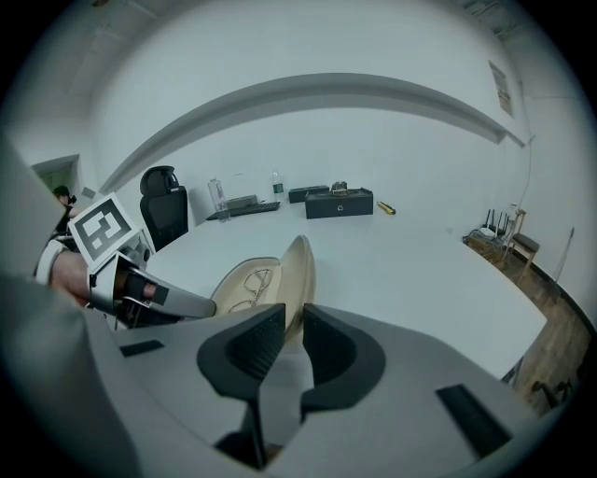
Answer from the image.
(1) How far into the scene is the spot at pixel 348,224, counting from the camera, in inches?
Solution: 16.4 in
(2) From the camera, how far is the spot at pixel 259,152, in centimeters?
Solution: 82.9 cm
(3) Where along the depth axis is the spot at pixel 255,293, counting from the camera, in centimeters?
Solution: 17.9 cm
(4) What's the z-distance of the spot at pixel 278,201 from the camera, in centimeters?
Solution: 88.8 cm
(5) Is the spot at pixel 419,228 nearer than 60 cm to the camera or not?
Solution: yes
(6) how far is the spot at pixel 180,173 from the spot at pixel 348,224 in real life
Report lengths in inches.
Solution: 51.4 in
